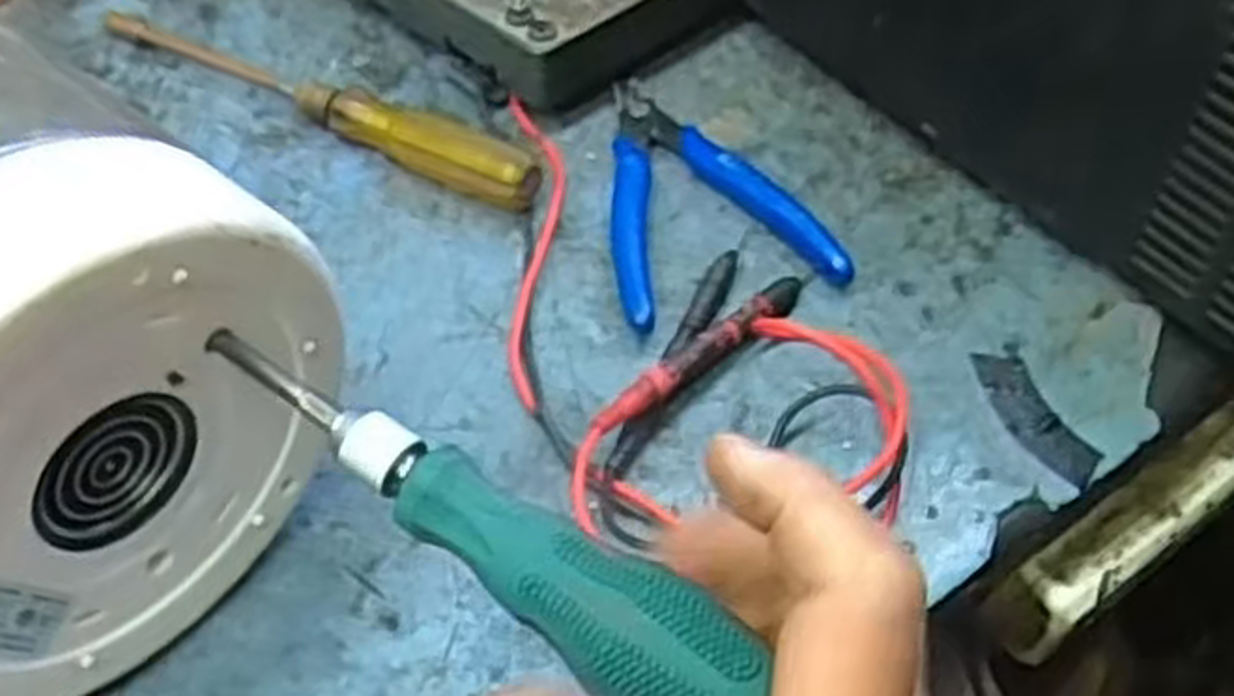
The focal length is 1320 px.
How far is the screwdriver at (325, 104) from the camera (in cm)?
50.8
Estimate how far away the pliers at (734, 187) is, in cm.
48.2
